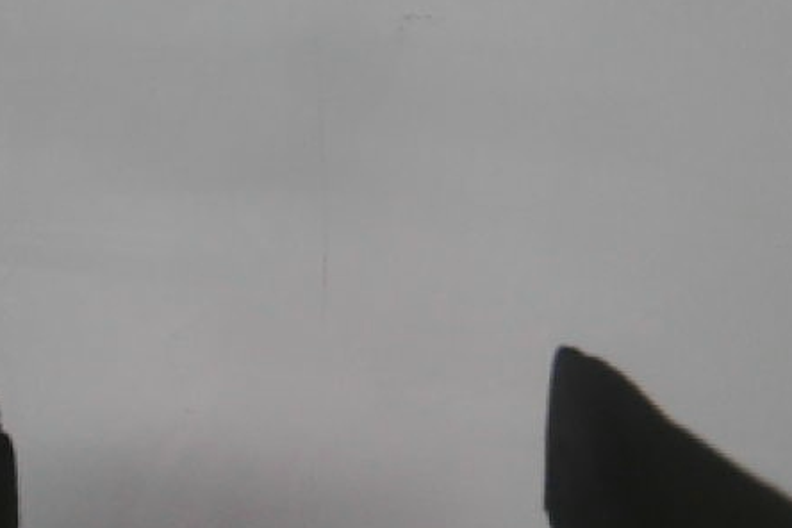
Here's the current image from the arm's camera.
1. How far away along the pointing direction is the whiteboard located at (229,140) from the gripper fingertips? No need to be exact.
Around 20 cm forward.
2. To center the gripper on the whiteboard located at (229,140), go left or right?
The whiteboard located at (229,140)? left.
